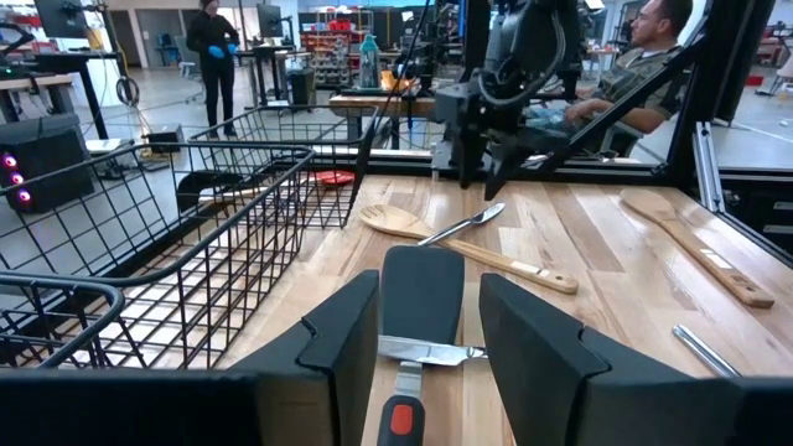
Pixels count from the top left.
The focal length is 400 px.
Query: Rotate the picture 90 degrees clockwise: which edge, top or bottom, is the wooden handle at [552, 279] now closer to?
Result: bottom
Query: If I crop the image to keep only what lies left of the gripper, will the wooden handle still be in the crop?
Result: no
